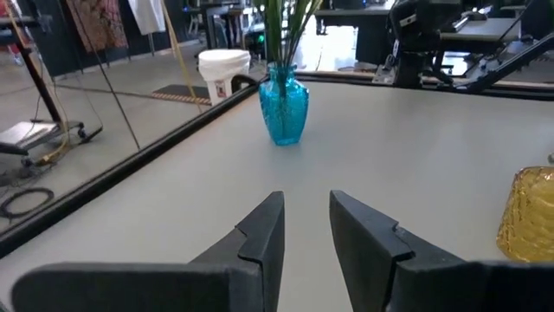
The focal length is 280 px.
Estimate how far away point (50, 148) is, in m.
2.36
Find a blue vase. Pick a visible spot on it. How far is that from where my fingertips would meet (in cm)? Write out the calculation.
Where the fingertips would meet: pixel (305, 207), depth: about 11.0 cm
Blue vase: pixel (283, 94), depth: about 43.1 cm
Forward = object depth - fingertip depth = 43.1 - 11.0 = 32.1 cm
Right of the fingertips: about -0.4 cm
Down from the fingertips: about -11.8 cm
Distance = sqrt(forward^2 + right^2 + down^2) = sqrt(32.1^2 + (-0.4)^2 + (-11.8)^2) = 34.2 cm
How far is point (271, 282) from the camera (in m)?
0.08
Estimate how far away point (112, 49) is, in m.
4.61
